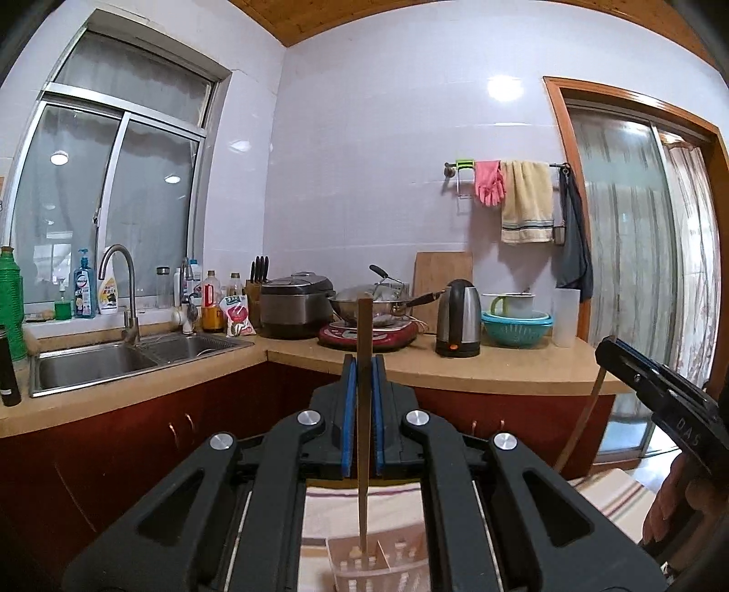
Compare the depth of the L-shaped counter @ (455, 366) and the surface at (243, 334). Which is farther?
surface at (243, 334)
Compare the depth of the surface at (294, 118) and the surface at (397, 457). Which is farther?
surface at (294, 118)
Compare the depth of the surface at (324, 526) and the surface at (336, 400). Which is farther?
surface at (324, 526)
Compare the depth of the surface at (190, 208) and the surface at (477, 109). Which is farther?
surface at (190, 208)
